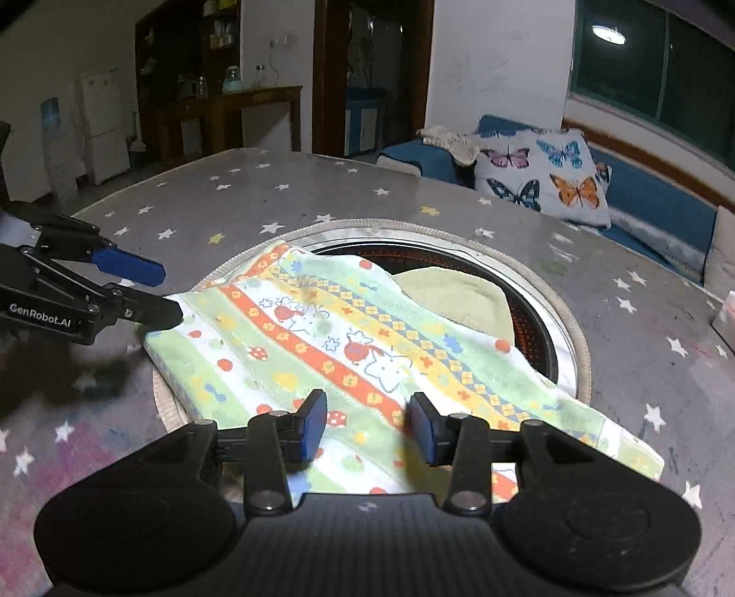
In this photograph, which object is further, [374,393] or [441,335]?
[441,335]

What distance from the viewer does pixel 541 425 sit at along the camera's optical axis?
0.276ft

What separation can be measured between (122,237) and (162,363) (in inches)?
11.02

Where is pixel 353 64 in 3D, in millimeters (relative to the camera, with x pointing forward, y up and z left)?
(2977, 2756, 143)

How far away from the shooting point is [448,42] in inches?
55.69

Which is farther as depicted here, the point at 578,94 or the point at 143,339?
the point at 578,94

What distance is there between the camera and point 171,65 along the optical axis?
2845mm

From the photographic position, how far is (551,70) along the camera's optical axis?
4.051ft

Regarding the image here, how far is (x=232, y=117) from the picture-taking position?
2397 millimetres

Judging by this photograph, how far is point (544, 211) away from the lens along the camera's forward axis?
3.920 feet

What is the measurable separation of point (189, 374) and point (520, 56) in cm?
200.7

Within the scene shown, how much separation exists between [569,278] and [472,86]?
177.7cm

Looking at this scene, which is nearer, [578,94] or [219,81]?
[578,94]

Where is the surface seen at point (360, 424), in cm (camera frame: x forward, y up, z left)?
(16.0, -5.1, 0.3)

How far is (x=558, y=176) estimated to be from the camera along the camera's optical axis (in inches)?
46.39

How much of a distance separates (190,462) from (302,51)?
2.677 metres

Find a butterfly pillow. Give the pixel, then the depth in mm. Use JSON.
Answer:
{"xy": [542, 175], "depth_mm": 1197}

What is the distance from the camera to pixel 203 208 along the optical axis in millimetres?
397
